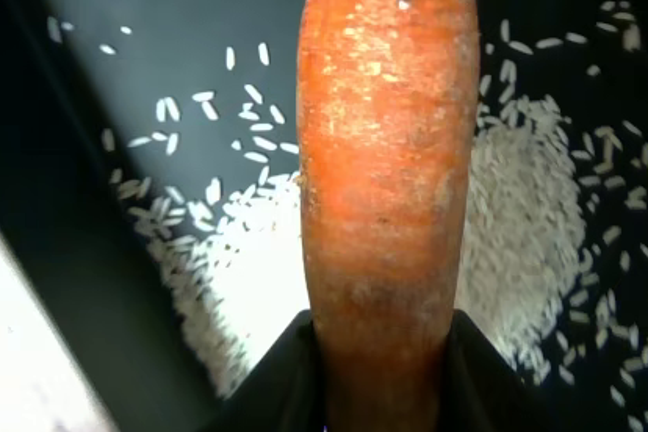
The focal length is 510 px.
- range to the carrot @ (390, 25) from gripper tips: 0.06 m
